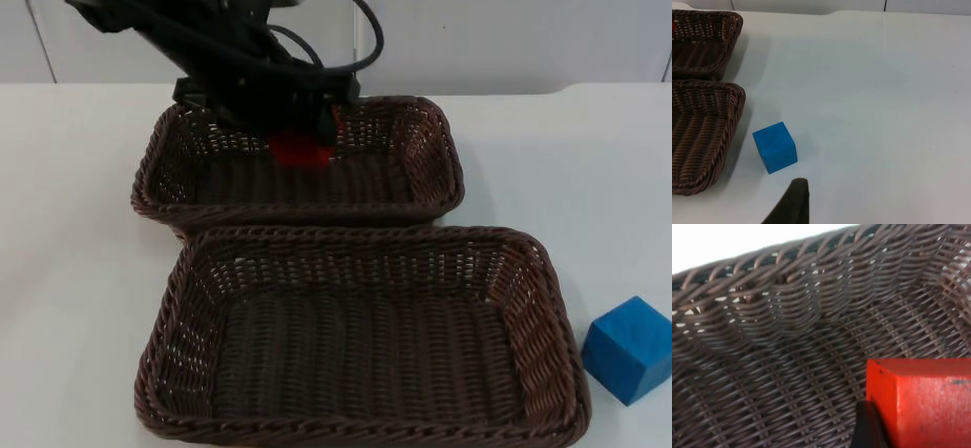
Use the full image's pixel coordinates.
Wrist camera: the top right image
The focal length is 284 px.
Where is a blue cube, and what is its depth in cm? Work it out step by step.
Pixel: (775, 147)
Endpoints: (768, 127), (784, 167)
Apparent span = √((784 - 768)² + (167 - 127)²) = 43 px
Physical span ≈ 6.7 cm
Depth = focal length · physical span / apparent span = 284 · 6.7 / 43 = 44.3 cm
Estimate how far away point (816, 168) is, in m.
0.440
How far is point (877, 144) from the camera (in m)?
0.466
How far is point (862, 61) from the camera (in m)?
0.603
